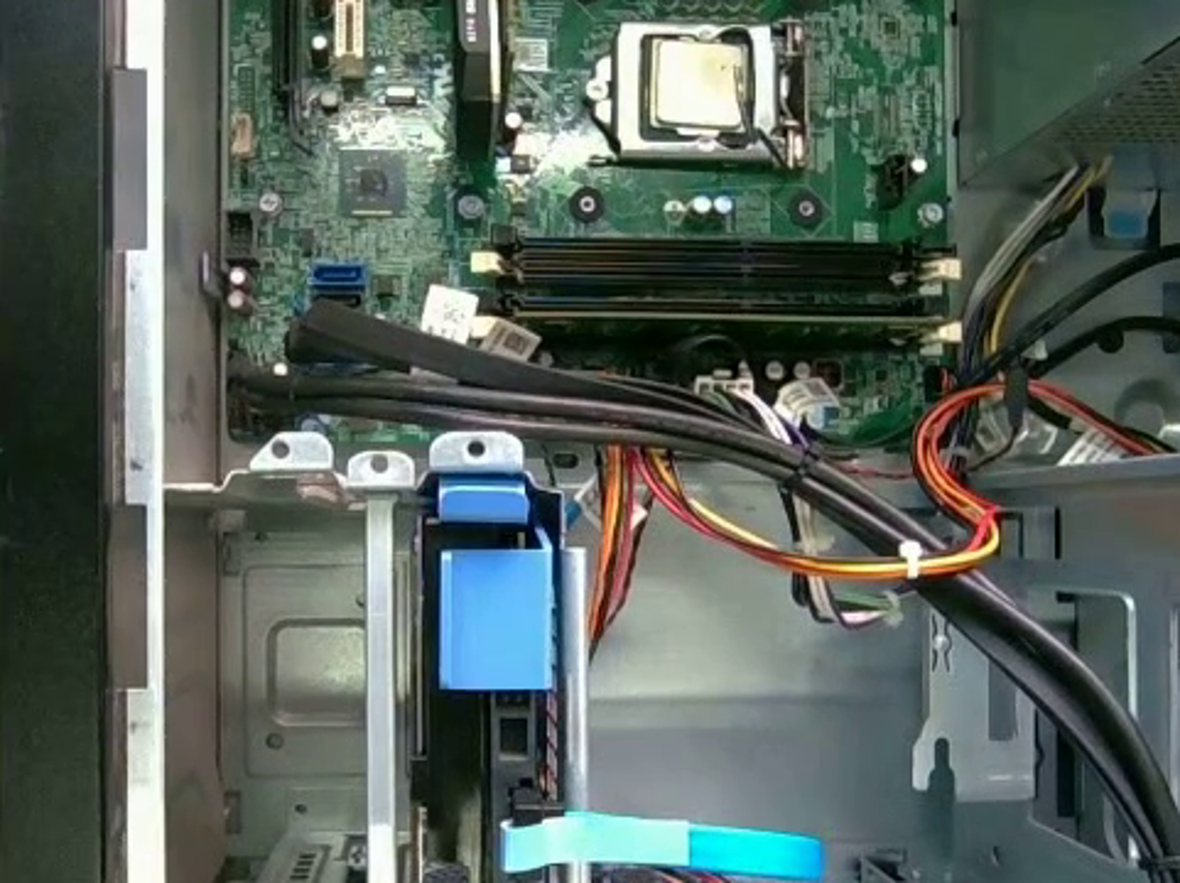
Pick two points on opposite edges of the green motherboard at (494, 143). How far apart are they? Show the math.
True size ≈ 24.6 cm
Edges: (224, 143), (945, 143)
Size in pixels = 945 - 224 = 721 px
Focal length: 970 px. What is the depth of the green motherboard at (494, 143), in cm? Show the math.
Depth = focal length * true size / size in pixels = 970 * 24.6 / 721 = 33.1 cm
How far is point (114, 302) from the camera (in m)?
0.166
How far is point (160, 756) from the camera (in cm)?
16.9
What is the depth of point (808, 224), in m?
0.329
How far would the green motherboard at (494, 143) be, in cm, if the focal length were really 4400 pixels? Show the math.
Depth = focal length * true size / size in pixels = 4400 * 24.6 / 721 = 150.1 cm
